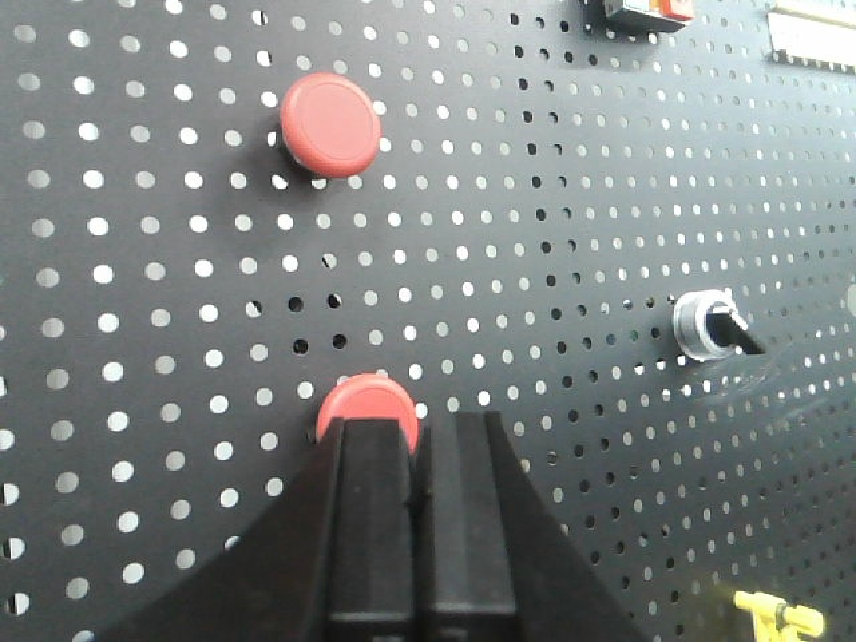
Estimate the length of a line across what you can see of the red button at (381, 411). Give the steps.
True span ≈ 3.6 cm
Edges: (322, 403), (418, 417)
Span in the image = √((418 - 322)² + (417 - 403)²) = 97 px
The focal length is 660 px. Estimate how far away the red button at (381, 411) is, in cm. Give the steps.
Distance from the camera = focal length · true span / span in the image = 660 · 3.6 / 97 = 24.5 cm
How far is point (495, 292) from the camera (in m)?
0.292
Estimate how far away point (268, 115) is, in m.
0.247
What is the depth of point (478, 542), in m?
0.080
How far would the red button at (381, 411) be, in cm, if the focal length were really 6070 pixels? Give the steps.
Distance from the camera = focal length · true span / span in the image = 6070 · 3.6 / 97 = 225.3 cm
